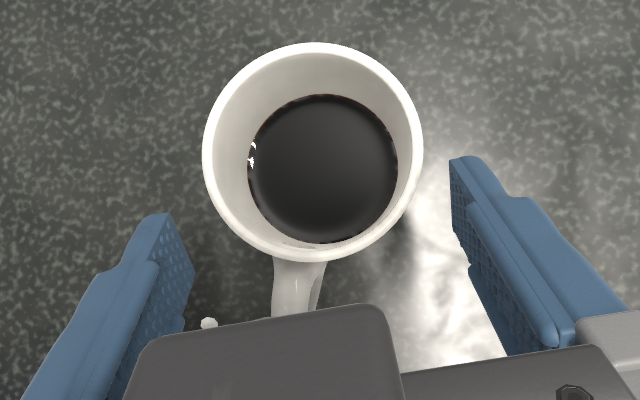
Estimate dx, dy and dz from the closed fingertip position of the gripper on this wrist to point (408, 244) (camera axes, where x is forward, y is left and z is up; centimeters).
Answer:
(9.1, -5.1, -1.8)

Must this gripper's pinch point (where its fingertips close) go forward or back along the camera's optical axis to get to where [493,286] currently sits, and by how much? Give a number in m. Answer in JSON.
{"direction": "back", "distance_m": 0.038}

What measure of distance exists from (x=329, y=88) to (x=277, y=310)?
9.9 cm

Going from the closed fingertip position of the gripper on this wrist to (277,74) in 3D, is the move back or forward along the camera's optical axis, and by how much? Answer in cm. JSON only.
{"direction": "forward", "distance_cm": 1.9}

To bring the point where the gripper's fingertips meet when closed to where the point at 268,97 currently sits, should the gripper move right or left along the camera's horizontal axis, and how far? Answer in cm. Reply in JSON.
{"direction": "left", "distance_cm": 2.0}

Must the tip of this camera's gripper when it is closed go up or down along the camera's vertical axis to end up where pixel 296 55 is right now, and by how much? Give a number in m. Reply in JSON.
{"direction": "up", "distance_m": 0.060}

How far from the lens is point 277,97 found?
0.653 ft

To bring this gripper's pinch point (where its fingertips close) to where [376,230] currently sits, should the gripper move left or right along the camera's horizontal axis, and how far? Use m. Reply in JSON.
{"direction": "right", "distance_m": 0.022}

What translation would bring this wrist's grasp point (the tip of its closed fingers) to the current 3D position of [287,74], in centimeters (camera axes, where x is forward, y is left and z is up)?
(2.2, 1.1, 5.7)

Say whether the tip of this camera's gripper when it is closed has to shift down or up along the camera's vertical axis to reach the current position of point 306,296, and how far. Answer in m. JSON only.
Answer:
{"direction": "down", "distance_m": 0.029}

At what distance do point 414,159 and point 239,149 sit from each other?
0.079m

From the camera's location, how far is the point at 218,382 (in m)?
0.049

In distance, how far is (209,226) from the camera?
0.260 metres

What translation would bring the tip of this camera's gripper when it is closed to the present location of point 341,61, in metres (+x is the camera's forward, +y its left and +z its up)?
(0.009, -0.010, 0.058)

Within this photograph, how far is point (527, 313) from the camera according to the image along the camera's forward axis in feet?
0.299

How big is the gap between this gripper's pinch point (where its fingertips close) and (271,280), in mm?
107

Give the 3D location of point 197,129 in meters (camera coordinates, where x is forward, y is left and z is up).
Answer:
(0.265, 0.072, 0.041)

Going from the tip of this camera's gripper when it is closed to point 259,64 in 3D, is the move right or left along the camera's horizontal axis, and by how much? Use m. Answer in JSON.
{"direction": "left", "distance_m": 0.020}

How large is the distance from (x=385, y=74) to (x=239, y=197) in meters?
0.077

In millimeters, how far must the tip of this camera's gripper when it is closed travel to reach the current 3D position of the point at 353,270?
100
